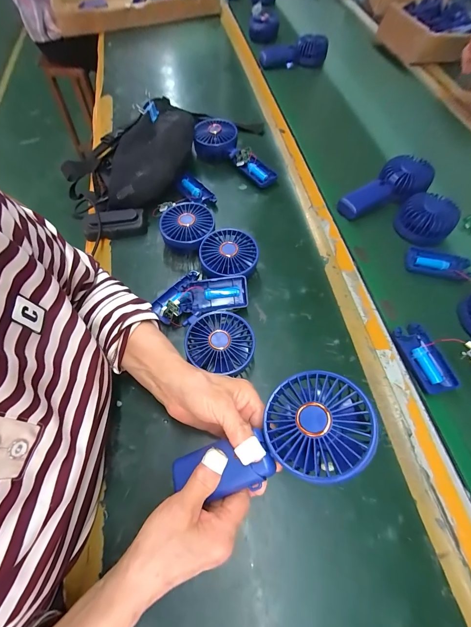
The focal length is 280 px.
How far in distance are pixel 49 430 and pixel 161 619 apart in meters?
0.223

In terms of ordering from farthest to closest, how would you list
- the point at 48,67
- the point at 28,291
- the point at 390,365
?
the point at 48,67, the point at 390,365, the point at 28,291

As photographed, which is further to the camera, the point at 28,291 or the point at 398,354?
the point at 398,354

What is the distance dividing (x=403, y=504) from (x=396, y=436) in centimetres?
6.8

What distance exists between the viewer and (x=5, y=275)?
186 millimetres

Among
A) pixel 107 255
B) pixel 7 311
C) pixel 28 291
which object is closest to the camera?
pixel 7 311

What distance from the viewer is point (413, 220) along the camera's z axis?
48.7cm

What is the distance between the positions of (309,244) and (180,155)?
27.8 centimetres

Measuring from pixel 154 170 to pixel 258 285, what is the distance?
277 millimetres

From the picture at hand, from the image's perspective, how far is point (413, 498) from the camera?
0.997 ft

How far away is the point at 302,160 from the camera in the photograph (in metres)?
0.591

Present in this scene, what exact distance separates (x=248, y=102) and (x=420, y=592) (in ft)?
3.015

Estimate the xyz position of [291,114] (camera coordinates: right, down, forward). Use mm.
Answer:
(163, -607, 898)

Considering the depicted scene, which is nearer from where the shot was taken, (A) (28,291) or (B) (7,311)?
(B) (7,311)

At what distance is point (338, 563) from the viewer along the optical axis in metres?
0.277

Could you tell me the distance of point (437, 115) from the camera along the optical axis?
0.834 metres

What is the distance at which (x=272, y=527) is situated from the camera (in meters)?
0.298

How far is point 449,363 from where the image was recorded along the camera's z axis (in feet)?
1.231

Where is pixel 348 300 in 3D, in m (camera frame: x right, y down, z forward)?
(0.165, -0.017, 0.426)

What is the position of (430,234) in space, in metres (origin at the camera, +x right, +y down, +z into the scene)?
(0.315, -0.126, 0.486)

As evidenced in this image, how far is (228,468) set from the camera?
0.741 feet

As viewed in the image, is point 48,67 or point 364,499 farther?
point 48,67

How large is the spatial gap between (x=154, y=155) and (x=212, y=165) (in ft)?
0.396
